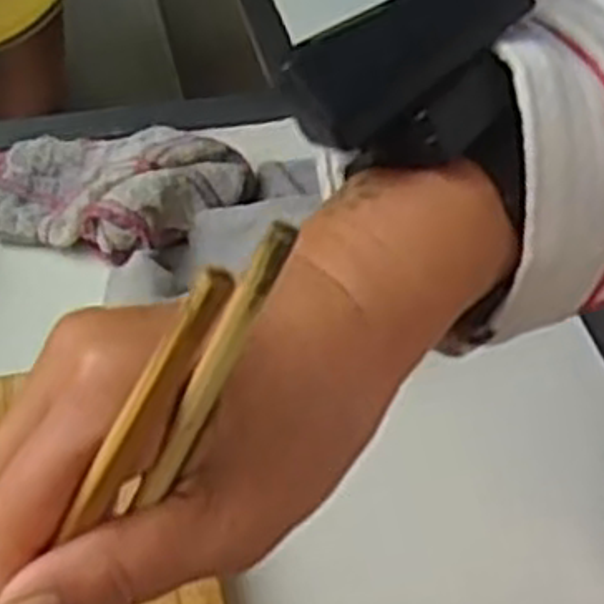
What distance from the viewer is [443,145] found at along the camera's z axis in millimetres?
301

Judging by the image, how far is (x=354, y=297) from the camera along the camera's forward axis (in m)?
0.292

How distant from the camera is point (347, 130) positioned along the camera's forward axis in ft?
0.970

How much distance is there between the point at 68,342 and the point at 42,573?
0.179 feet

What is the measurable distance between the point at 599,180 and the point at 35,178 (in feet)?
1.192

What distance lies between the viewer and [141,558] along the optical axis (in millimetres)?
266

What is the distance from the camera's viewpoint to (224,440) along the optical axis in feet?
0.887

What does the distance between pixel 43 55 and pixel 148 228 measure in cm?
38.3

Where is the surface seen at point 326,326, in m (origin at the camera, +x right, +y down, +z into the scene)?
(0.006, 0.006, 0.286)

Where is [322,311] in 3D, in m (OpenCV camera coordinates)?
(0.005, 0.002, 0.288)

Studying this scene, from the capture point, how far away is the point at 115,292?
55.0 centimetres

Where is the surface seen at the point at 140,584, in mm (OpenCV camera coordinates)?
(-39, 67, 267)

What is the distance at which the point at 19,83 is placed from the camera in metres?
0.880

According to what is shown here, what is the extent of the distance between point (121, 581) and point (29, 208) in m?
0.344

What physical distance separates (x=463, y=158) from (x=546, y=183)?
0.022m

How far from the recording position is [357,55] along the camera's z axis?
0.300 m

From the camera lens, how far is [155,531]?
268 mm

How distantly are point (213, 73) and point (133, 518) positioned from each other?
2.771ft
